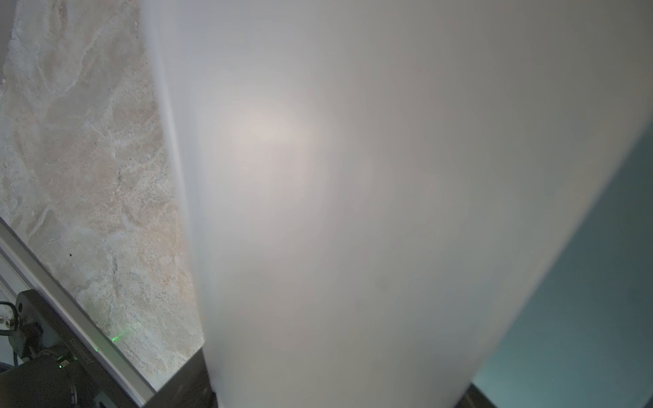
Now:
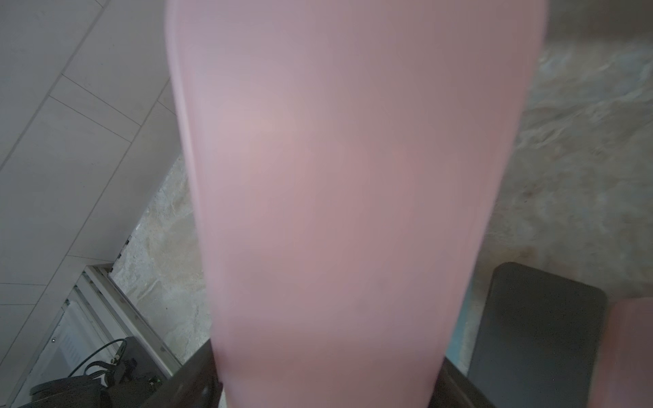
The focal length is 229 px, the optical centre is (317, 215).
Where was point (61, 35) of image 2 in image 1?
out of view
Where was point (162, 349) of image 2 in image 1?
[77, 313]
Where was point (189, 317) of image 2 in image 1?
[105, 272]
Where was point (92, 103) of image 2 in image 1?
out of view
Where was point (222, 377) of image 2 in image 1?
moved
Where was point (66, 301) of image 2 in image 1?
out of view
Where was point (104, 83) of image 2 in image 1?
out of view
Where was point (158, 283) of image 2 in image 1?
[51, 212]
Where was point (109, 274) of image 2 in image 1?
out of view
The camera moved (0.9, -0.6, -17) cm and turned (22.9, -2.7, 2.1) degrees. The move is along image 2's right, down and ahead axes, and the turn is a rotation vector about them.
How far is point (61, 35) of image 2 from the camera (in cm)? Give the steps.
Match in image 1: out of view, so can't triangulate
Depth by eye ~ 35.9 cm
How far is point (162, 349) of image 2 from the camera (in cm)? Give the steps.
Match in image 1: (77, 313)
Lens distortion: small, but non-square pixels can throw off triangulation
Depth by eye ~ 36.2 cm
